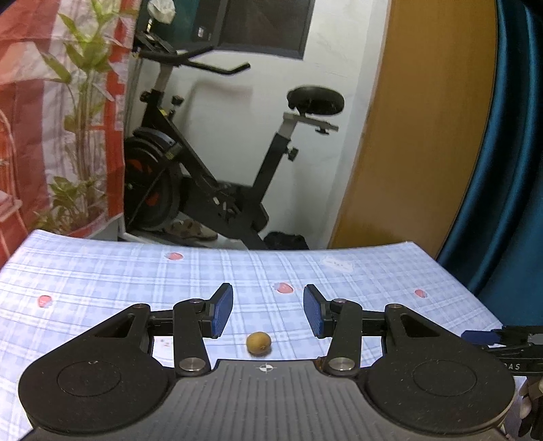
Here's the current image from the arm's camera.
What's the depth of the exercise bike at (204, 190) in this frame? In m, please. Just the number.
0.822
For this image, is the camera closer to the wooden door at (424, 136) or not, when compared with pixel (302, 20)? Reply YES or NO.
YES
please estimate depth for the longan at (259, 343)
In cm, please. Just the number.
23.9
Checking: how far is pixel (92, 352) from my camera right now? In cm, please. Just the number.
5.4
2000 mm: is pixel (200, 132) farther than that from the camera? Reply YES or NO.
NO
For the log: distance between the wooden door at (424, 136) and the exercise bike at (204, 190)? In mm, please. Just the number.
676
